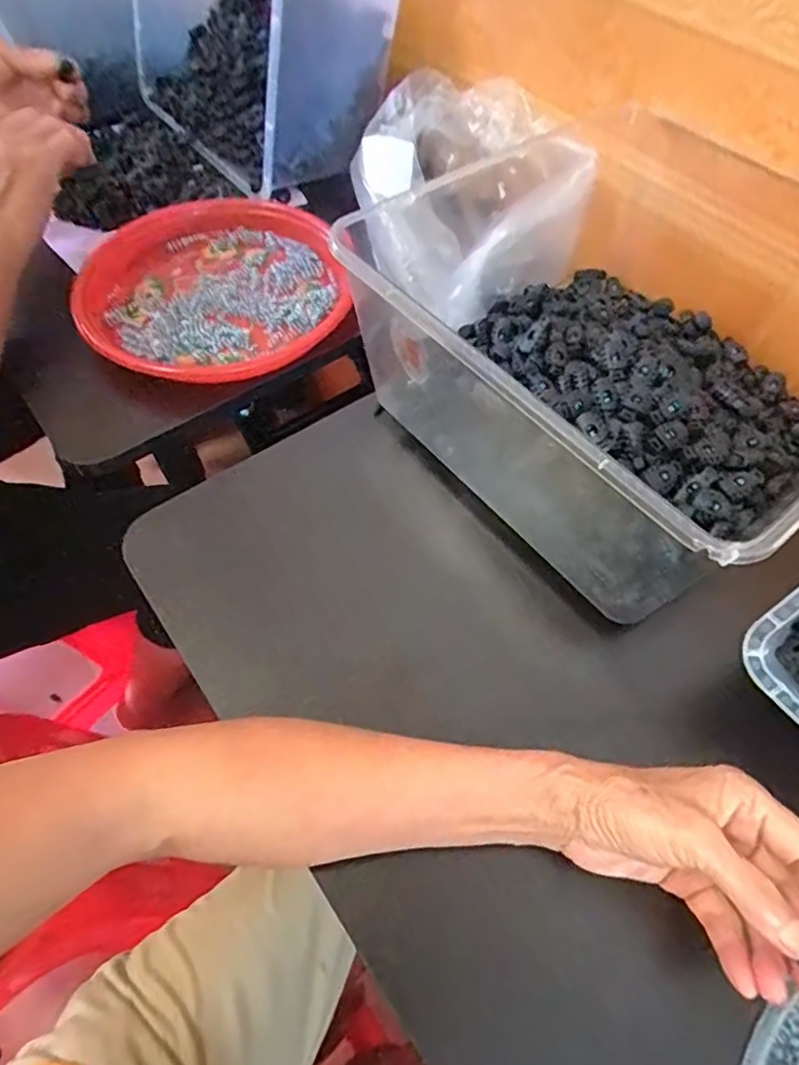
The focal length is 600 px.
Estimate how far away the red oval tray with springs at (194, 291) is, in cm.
53.5
